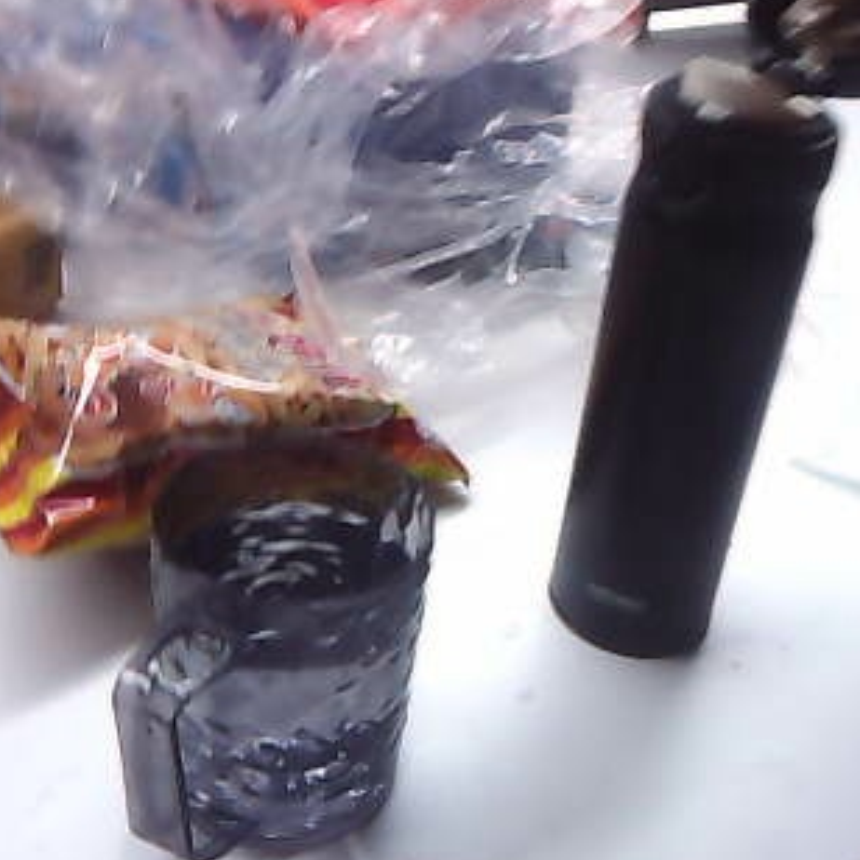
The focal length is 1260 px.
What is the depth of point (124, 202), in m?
0.555
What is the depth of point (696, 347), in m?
0.399
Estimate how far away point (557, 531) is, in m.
0.520
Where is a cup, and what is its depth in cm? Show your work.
Location: (258, 707)
Endpoints: (235, 845), (304, 441)
Apparent size = sqrt((304 - 235)**2 + (845 - 441)**2) = 410 px
True size ~ 11.7 cm
Distance = focal length * true size / apparent size = 1260 * 11.7 / 410 = 36.0 cm
